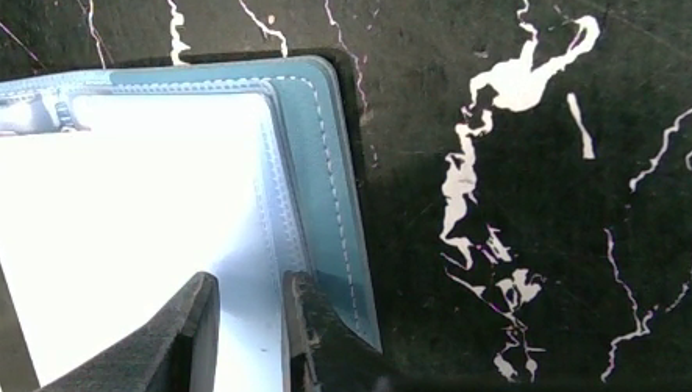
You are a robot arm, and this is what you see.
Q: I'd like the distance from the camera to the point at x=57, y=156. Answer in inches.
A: 6.3 in
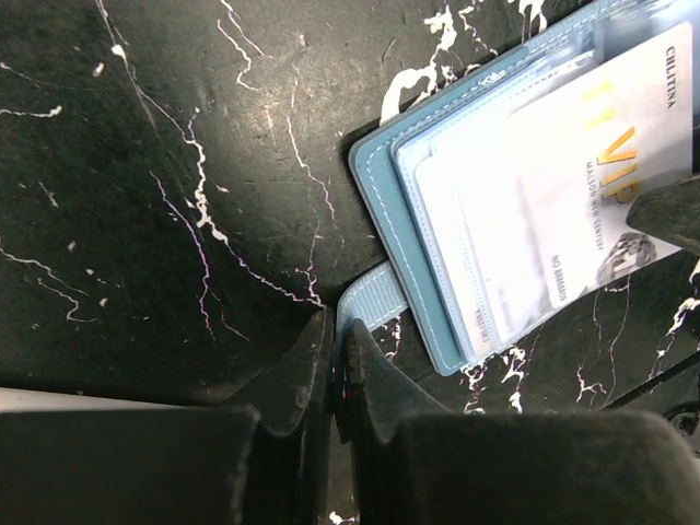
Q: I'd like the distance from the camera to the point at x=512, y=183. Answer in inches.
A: 5.5 in
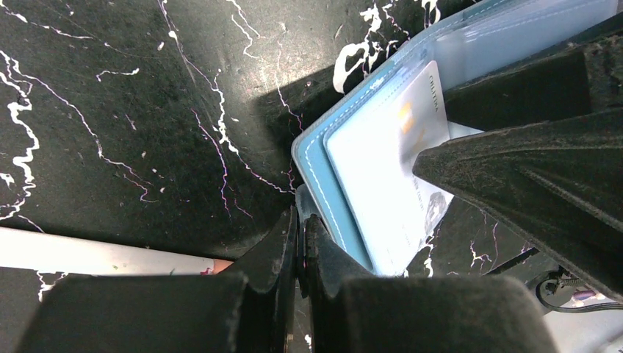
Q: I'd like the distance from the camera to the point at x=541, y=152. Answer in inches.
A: 3.7 in
